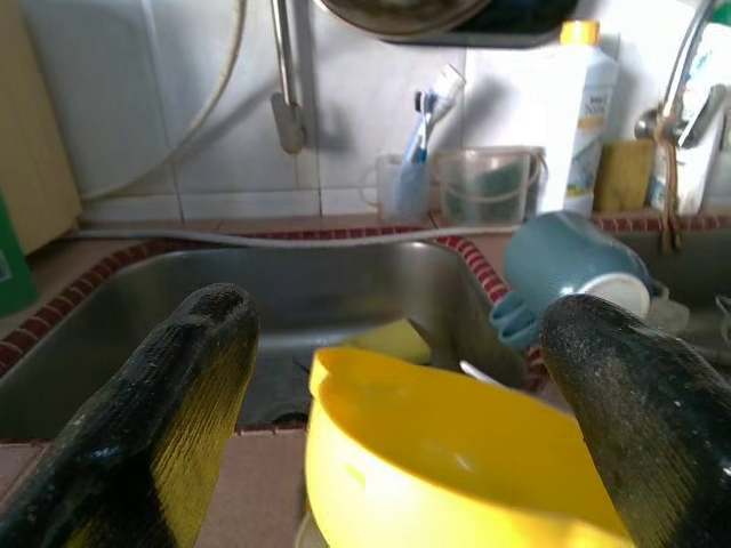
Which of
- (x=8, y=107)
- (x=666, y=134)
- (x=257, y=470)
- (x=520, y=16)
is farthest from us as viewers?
(x=666, y=134)

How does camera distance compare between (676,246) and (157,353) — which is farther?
(676,246)

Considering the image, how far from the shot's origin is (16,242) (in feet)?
1.311

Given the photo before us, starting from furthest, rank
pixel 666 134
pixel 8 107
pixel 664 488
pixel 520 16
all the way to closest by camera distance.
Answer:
pixel 666 134
pixel 520 16
pixel 8 107
pixel 664 488

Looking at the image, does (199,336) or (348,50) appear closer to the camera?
(199,336)

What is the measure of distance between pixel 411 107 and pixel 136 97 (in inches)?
13.28

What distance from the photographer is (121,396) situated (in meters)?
0.062

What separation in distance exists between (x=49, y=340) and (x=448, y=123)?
495 mm

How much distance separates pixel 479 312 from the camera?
1.462 ft

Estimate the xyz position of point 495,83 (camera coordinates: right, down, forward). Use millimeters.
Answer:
(162, -237, 577)

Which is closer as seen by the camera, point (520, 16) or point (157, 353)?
point (157, 353)

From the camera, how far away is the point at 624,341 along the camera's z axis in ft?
0.246

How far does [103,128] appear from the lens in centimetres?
56.7

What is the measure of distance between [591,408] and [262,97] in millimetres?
565

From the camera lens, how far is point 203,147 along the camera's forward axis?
1.921 ft

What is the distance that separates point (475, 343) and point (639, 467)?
39.3 centimetres

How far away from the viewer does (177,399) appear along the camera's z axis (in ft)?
0.210

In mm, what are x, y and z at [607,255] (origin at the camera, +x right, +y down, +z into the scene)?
(161, -11, 306)

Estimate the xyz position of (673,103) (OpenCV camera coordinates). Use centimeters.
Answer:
(38.0, -20.8, 56.5)

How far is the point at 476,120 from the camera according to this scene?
1.952ft

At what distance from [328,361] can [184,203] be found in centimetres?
49.3

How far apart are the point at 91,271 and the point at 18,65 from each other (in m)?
0.226

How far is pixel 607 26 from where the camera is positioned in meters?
0.557
